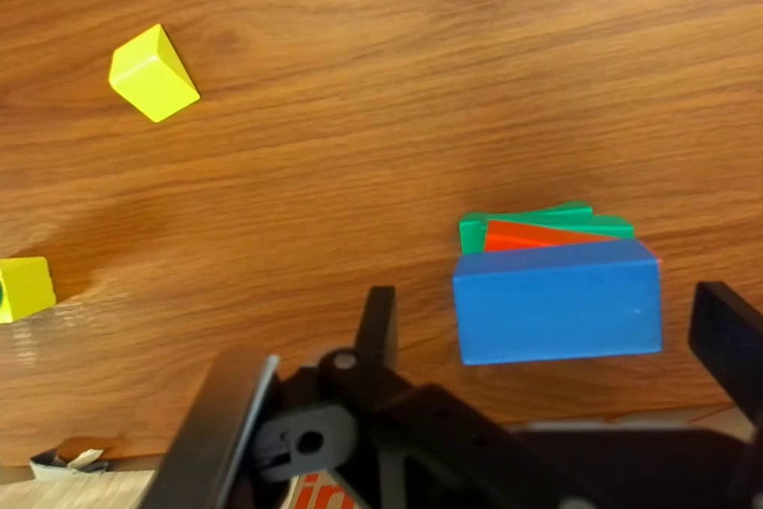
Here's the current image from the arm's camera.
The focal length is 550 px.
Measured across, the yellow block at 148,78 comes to 3.4 cm.
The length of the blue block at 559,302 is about 6.6 cm.
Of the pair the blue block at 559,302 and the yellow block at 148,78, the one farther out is the yellow block.
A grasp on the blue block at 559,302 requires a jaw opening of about 3.8 cm.
